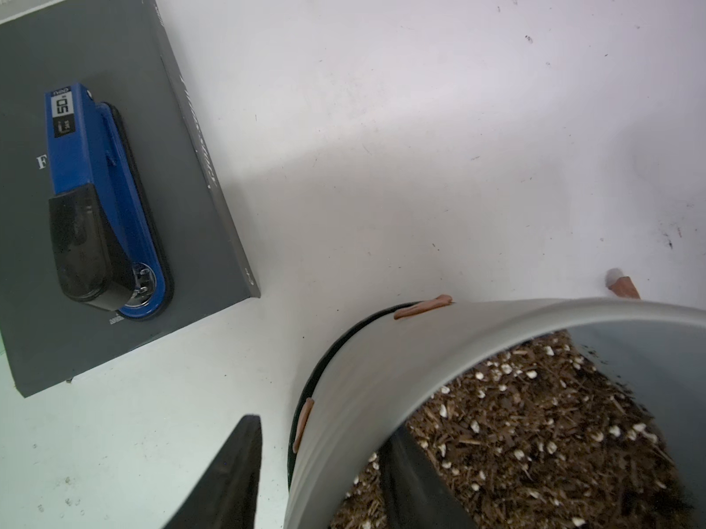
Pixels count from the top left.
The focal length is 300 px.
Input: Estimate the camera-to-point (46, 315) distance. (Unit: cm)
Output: 18.6 cm
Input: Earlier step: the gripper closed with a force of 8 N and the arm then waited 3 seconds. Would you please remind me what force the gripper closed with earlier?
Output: The gripper closed with a force of 8 N.
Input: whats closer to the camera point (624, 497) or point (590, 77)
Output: Point (624, 497)
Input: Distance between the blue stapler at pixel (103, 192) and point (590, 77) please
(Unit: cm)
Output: 41.5 cm
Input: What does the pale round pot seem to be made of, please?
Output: It seems to be made of plastic.
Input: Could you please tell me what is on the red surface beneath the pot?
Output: The surface beneath the pot is actually white, not red.
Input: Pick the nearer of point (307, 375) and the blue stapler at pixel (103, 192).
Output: The blue stapler at pixel (103, 192)
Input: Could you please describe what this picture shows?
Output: A blue and black stapler rests on a dark grey box or book on a white surface, next to a pale pot of brown soil with white specks, with dark gripper fingers at the bottom edge.
